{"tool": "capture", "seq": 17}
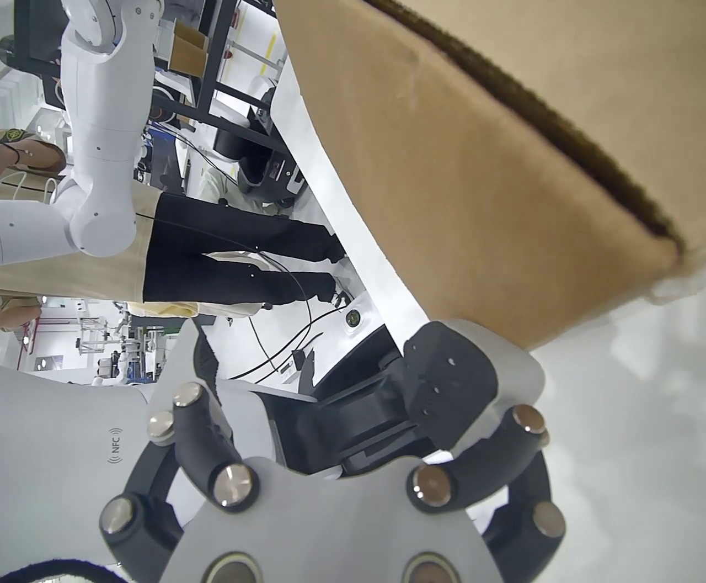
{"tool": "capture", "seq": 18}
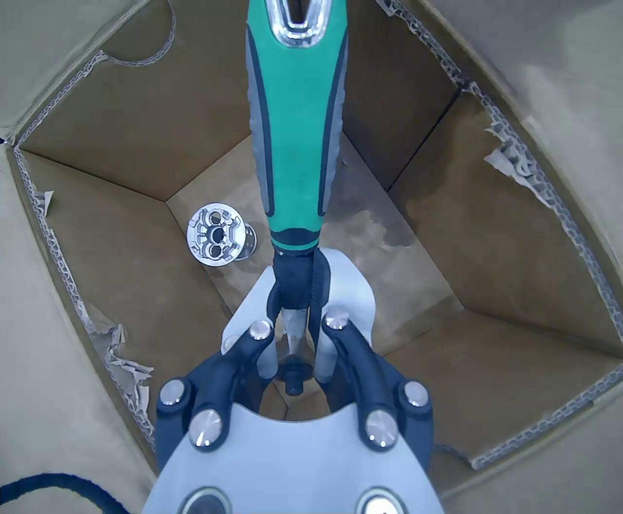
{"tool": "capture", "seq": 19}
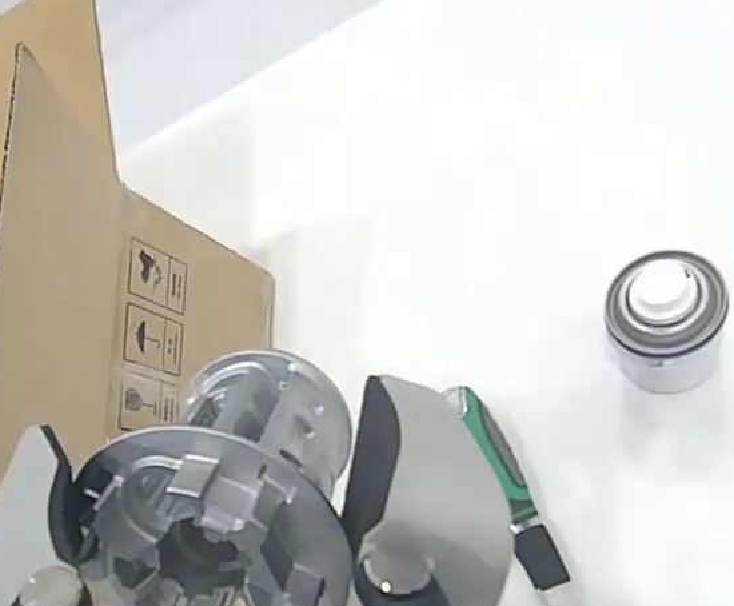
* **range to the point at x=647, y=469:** 356 millimeters.
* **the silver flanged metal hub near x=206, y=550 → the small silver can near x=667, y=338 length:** 237 millimeters.
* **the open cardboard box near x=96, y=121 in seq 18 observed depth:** 157 millimeters.
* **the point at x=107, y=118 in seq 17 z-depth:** 325 millimeters.
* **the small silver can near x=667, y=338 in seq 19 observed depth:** 286 millimeters.
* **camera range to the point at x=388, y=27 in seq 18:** 110 millimeters.
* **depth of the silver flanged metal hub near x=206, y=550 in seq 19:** 103 millimeters.
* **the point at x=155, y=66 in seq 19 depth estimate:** 1627 millimeters.
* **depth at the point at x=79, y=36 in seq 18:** 118 millimeters.
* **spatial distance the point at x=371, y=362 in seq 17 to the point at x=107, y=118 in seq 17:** 665 millimeters.
